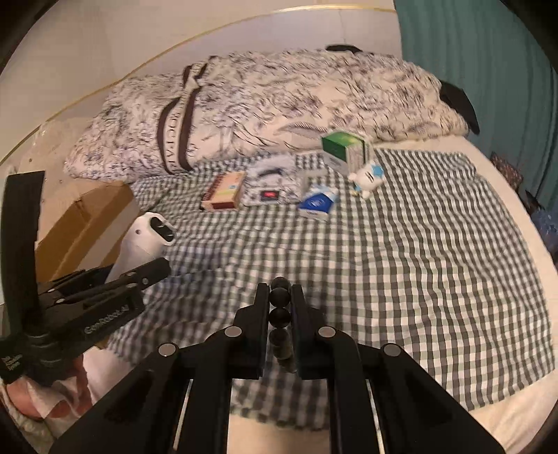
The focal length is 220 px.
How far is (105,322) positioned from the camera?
8.0cm

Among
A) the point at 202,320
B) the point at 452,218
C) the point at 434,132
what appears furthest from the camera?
the point at 434,132

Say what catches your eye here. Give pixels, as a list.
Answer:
- dark bead bracelet (280, 316)

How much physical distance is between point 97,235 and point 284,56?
0.814m

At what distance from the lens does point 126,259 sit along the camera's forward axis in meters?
0.150

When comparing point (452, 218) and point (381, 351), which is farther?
point (452, 218)

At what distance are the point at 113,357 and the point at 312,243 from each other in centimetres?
36.6

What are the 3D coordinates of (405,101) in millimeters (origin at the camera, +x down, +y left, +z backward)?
(-389, -373, -462)

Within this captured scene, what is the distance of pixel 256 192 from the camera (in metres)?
0.405

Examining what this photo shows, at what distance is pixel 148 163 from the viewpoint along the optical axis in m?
0.591

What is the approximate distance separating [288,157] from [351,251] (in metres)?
0.199

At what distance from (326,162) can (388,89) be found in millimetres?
343

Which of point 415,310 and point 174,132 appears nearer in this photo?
point 415,310

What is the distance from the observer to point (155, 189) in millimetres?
544

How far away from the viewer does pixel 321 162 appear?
0.479 m

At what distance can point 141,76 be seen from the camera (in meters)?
0.742

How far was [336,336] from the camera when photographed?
0.072 m

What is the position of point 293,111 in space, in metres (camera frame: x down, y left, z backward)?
(-0.317, -0.039, -0.493)
